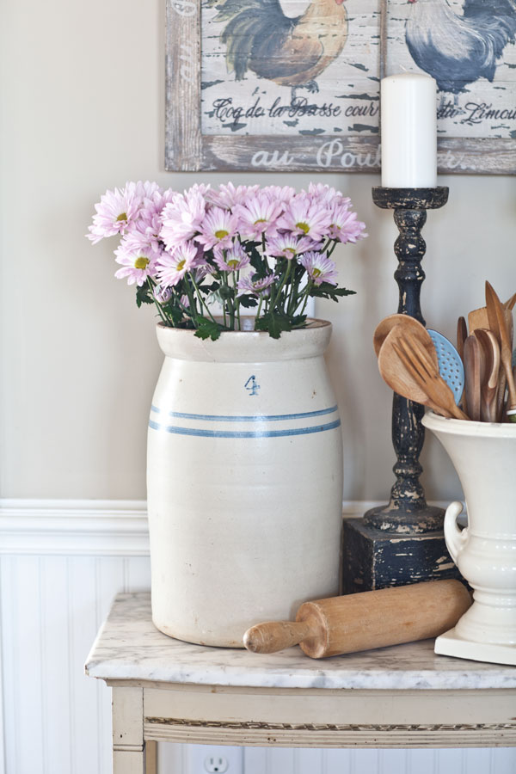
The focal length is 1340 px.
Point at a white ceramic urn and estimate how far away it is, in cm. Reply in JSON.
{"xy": [242, 480], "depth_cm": 173.7}
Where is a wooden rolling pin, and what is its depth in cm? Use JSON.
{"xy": [365, 620], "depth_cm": 174.3}
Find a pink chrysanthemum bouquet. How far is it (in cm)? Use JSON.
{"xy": [229, 252], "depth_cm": 169.8}
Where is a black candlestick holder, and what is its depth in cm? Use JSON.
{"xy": [408, 506], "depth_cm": 191.0}
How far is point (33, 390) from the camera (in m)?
2.03
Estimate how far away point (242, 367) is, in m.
1.74
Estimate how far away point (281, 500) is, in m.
1.75
